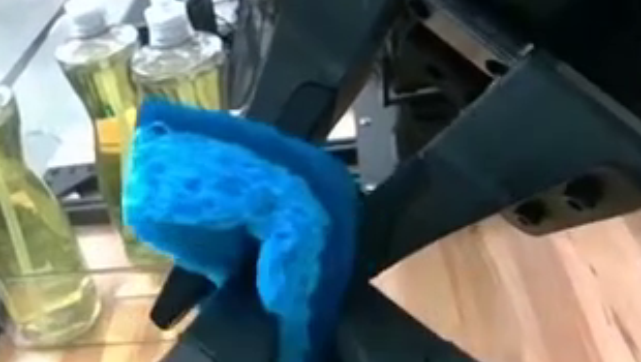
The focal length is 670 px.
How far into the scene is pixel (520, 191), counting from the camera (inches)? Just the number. 4
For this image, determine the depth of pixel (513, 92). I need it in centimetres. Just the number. 11
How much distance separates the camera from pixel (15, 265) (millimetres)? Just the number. 463
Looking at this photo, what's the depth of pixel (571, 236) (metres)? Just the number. 0.54
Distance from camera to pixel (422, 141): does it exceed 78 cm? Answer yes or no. No
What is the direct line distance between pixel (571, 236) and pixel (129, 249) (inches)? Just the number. 14
